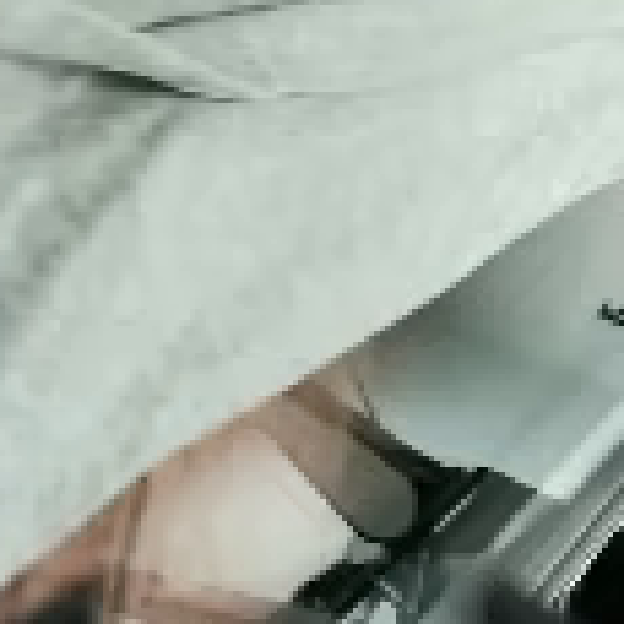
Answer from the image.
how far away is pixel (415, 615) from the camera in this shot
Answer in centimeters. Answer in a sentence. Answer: The depth is 62.1cm.
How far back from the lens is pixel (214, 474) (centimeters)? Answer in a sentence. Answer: It's 37.9cm away.
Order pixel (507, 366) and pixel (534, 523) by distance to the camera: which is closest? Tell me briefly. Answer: Pixel (507, 366), I think.
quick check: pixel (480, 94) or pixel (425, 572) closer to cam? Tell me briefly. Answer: Going with pixel (480, 94).
